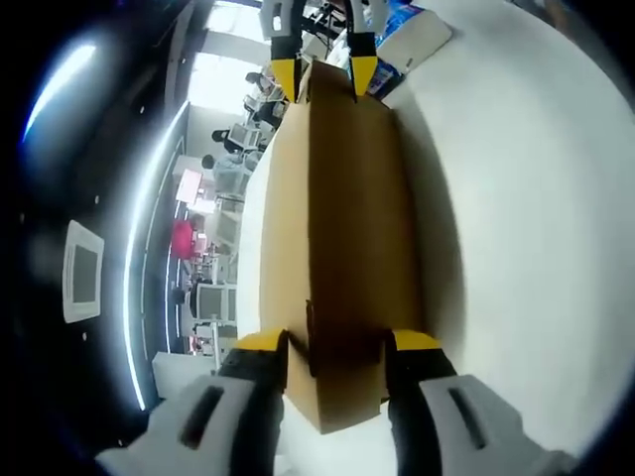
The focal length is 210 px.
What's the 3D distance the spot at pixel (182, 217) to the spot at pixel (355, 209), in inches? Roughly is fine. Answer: 192 in.
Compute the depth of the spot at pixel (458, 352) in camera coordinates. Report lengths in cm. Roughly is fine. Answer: 12 cm.
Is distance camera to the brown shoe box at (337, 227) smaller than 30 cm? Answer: Yes.
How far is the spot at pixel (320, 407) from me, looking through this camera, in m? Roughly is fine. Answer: 0.09 m.
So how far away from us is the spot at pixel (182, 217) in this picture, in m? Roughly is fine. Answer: 3.72 m.
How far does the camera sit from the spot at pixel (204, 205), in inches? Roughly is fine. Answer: 118 in.
